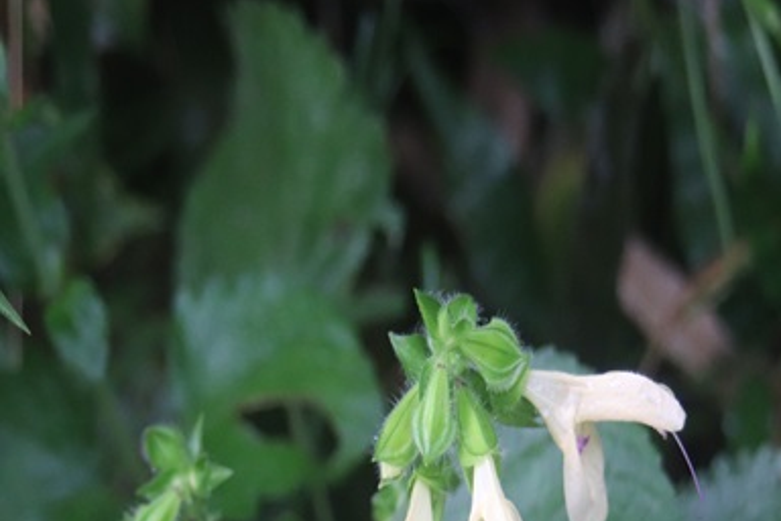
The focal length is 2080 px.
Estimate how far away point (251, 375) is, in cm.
41.0
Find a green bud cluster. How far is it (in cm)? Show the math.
Location: (452, 389)
Edges: (419, 471), (474, 302)
Size in the image = √((474 - 419)² + (471 - 302)²) = 178 px
Physical size ≈ 2.6 cm
Depth = focal length · physical size / size in the image = 2080 · 2.6 / 178 = 30.4 cm
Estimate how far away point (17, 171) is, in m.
0.41
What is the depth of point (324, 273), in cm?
45.3
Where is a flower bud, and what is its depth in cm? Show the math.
Location: (434, 414)
Edges: (432, 462), (436, 365)
Size in the image = √((436 - 432)² + (462 - 365)²) = 97 px
Physical size ≈ 1.4 cm
Depth = focal length · physical size / size in the image = 2080 · 1.4 / 97 = 30.0 cm
